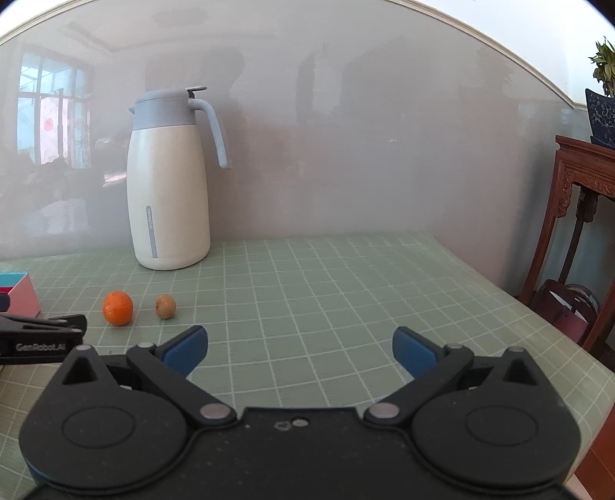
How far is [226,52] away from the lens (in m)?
0.38

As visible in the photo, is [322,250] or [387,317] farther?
[322,250]

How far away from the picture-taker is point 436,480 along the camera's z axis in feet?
0.11

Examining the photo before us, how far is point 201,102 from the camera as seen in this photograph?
327 millimetres

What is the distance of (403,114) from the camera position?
19.48 inches

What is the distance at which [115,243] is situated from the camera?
46.1cm

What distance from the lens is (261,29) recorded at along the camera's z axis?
14.72 inches

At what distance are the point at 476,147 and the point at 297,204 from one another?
463 mm

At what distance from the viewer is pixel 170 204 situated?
0.35 meters

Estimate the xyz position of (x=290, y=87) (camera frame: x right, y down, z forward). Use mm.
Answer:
(-19, -301, 432)

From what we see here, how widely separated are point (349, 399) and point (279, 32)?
546mm

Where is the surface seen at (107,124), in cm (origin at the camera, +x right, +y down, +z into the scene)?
(-34.1, -24.0, 37.7)

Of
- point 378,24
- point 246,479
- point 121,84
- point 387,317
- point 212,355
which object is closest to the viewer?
point 246,479

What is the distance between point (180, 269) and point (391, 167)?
434 mm

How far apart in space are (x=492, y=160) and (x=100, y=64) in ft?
2.95

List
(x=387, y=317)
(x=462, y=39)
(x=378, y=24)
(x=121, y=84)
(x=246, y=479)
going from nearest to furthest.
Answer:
(x=246, y=479)
(x=387, y=317)
(x=121, y=84)
(x=378, y=24)
(x=462, y=39)

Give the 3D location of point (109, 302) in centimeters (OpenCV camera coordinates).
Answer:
(-20.3, 4.5, 25.2)

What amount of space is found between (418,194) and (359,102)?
23.2 centimetres

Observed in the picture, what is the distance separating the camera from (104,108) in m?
0.36

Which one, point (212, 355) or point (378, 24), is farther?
point (378, 24)

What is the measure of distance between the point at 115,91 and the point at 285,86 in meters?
0.31

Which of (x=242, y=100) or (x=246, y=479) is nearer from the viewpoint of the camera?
(x=246, y=479)

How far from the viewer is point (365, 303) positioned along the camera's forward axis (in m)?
0.34
